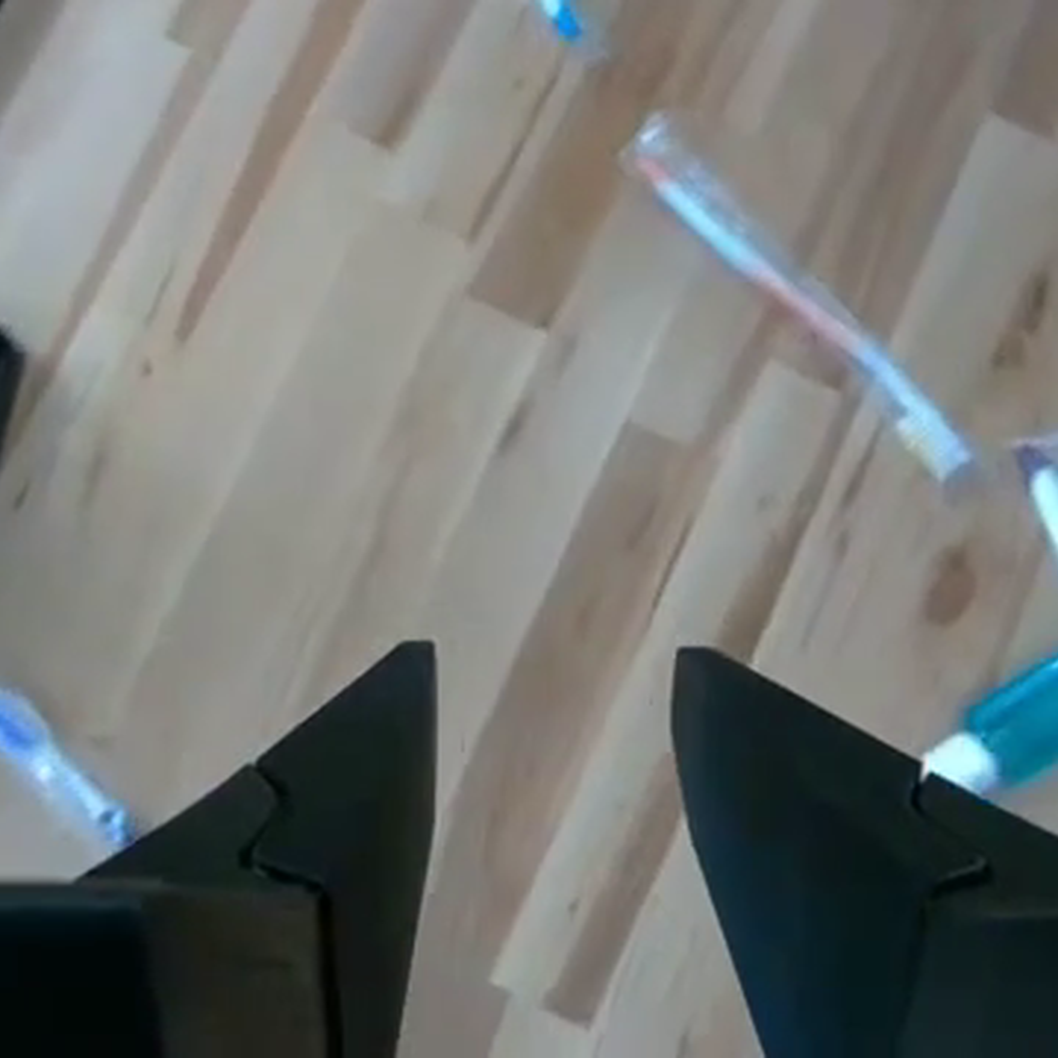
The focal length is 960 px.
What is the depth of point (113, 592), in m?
0.39
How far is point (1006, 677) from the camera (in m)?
0.39
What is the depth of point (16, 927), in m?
0.04
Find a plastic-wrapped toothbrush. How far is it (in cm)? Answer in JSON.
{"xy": [683, 180], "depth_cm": 40.7}
